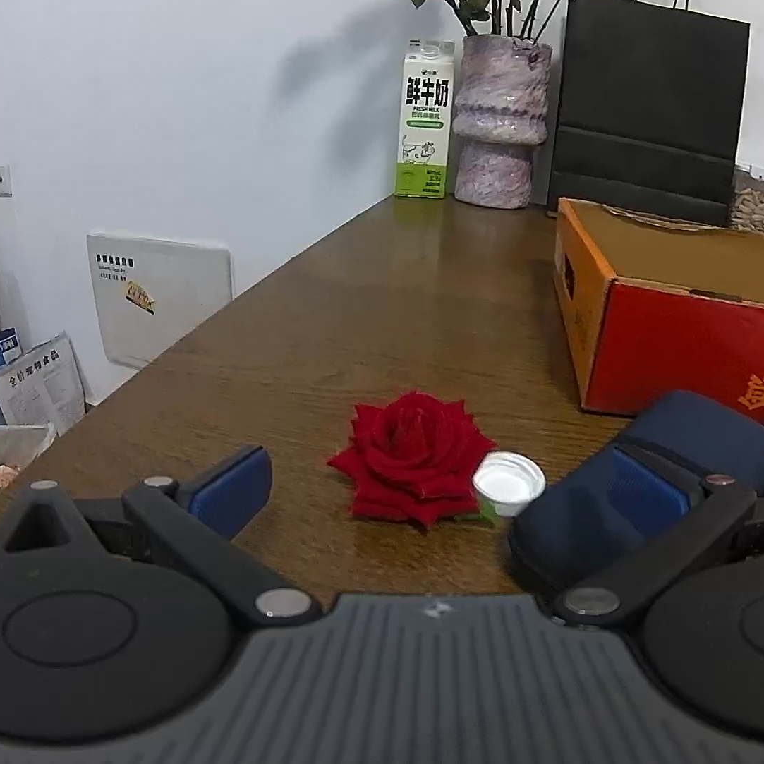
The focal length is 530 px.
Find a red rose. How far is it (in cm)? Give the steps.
Location: (414, 453)
Endpoints: (398, 521), (424, 394)
Size in pixels = √((424 - 398)² + (521 - 394)²) = 130 px
Physical size ≈ 5.0 cm
Distance = focal length × physical size / size in pixels = 530 × 5.0 / 130 = 20.4 cm
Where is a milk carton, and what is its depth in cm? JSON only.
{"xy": [429, 61], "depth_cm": 69.1}
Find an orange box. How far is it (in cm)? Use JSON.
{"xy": [727, 316], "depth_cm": 23.9}
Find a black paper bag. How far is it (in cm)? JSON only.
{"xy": [653, 80], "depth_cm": 62.7}
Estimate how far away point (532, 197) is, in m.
0.79
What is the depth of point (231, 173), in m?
0.92
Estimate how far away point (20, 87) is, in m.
0.94
